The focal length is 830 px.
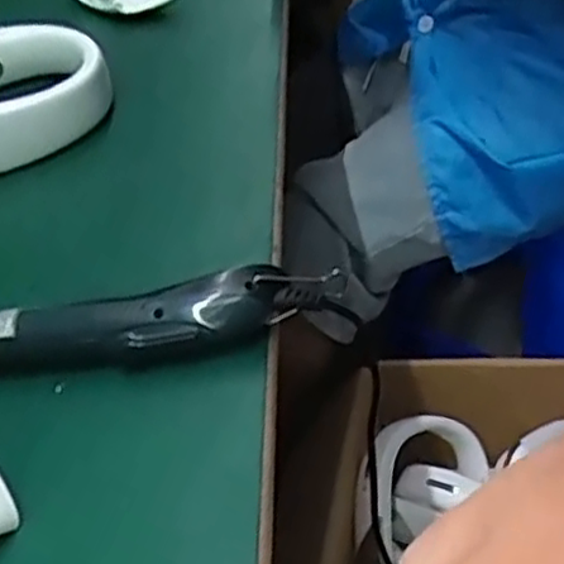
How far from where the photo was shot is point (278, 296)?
1.535 feet

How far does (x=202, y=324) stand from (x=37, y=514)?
127 millimetres

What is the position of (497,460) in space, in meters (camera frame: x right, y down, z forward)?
(0.301, 0.250, 1.127)

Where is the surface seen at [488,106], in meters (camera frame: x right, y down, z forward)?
(0.225, -0.191, 0.894)

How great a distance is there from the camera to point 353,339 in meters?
1.127

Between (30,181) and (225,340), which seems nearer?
(225,340)

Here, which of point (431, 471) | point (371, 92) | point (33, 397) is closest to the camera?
point (33, 397)

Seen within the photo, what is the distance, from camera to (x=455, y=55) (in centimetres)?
97.0

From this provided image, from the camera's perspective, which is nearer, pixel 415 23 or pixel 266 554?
pixel 266 554

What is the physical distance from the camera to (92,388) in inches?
18.71

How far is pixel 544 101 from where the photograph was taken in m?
0.913

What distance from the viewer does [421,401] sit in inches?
44.45

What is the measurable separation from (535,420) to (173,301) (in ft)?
2.544

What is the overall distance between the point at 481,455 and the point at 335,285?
0.678 m

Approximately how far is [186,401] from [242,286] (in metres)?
0.069

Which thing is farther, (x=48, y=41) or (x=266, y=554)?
(x=48, y=41)

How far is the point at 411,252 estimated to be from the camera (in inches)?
39.24

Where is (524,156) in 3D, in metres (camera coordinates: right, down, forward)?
(0.272, -0.142, 0.916)

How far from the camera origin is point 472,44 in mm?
960

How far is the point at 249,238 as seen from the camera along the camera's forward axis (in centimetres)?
94.8

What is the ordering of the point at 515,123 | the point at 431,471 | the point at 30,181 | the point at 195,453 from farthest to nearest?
the point at 431,471, the point at 515,123, the point at 30,181, the point at 195,453

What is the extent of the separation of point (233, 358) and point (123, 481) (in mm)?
88

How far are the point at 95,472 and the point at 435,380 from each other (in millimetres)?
740
